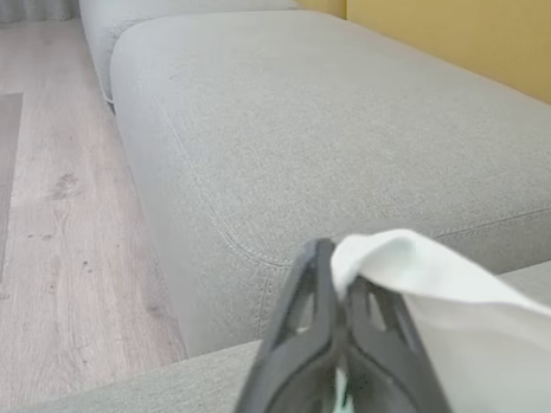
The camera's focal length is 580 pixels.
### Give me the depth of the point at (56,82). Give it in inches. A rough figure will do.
87

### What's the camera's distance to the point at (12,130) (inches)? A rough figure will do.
69

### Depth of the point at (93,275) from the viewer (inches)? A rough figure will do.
43

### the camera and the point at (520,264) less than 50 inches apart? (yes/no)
Yes.

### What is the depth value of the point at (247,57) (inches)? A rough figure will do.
39

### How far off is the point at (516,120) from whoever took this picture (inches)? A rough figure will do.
28

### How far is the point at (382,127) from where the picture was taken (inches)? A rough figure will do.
26

